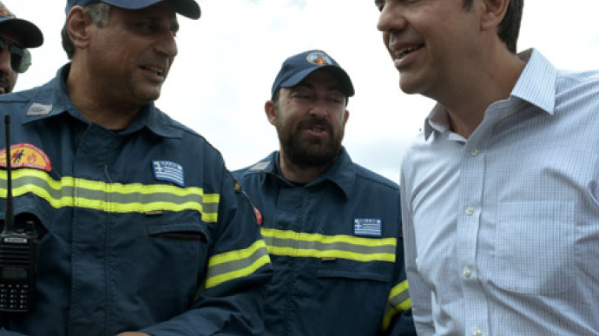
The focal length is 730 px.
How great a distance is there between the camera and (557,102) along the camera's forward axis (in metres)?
2.27

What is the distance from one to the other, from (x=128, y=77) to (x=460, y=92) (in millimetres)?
1233

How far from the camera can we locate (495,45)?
99.4 inches

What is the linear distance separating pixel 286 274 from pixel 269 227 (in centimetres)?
33

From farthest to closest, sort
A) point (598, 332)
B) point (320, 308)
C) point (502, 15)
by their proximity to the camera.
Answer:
point (320, 308)
point (502, 15)
point (598, 332)

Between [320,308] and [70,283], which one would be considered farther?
[320,308]

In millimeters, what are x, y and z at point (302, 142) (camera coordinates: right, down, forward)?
(16, -142, 4166)

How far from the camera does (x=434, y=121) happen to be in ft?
8.82

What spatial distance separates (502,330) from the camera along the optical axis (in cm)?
217

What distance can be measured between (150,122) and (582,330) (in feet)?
5.51

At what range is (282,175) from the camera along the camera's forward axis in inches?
166

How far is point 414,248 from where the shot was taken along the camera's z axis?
2.95m

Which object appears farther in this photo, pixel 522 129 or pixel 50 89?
pixel 50 89

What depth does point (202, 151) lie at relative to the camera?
2.92 metres

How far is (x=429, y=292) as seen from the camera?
2824 millimetres

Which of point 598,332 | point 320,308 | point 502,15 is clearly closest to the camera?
point 598,332

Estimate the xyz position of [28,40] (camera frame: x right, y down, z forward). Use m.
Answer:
(-1.59, -0.75, 4.25)

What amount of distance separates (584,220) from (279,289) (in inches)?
74.5

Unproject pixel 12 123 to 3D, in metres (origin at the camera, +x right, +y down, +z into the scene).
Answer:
(-1.03, -0.16, 2.59)

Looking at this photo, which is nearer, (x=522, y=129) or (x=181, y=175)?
(x=522, y=129)

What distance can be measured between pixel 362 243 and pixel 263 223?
549 millimetres

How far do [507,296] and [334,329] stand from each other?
1.56 meters

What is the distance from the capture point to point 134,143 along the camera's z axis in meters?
2.75
